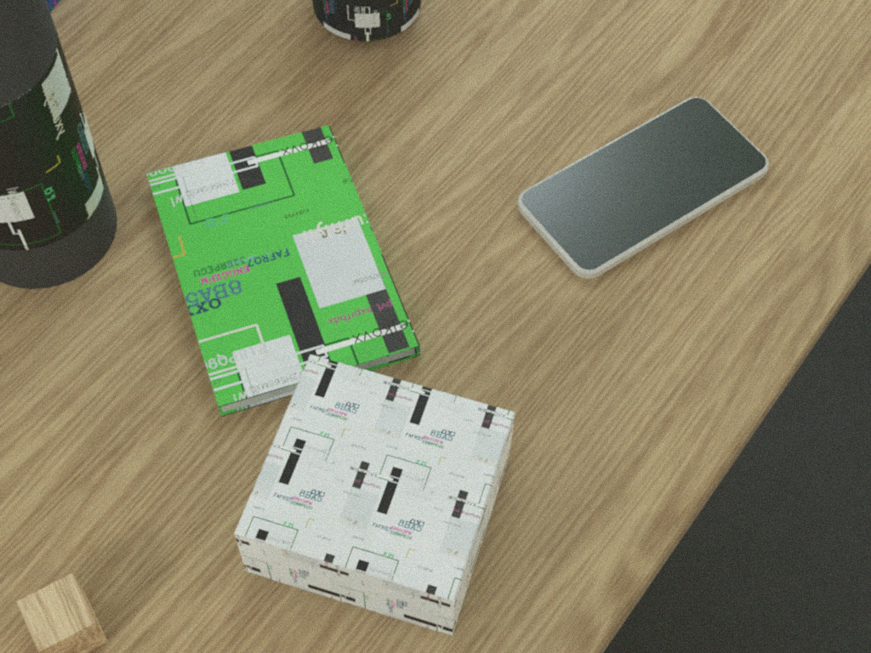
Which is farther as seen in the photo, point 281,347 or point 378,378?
point 281,347

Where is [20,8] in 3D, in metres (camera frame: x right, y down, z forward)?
(-0.195, -0.149, 0.614)

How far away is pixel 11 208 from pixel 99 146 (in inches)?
5.27

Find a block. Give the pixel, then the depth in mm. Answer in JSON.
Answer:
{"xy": [61, 618], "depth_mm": 637}

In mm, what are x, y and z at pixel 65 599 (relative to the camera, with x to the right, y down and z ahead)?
(-182, 134, 642)

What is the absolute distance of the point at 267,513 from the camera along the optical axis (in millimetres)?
641

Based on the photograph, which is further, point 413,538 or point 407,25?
point 407,25

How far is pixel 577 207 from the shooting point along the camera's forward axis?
0.796 meters

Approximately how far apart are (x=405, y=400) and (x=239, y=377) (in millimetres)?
108

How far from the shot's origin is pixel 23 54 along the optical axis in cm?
63.1

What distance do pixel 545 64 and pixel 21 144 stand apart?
14.05 inches

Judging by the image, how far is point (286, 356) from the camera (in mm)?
735

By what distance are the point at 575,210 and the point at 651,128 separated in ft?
0.271

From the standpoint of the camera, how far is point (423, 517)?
2.103ft

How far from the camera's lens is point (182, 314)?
0.763 meters

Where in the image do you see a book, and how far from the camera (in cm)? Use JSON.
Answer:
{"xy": [279, 266], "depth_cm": 76.6}

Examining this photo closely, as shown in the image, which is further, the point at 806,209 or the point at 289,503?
the point at 806,209

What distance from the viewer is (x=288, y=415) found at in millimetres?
670

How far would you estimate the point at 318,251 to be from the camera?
772 mm
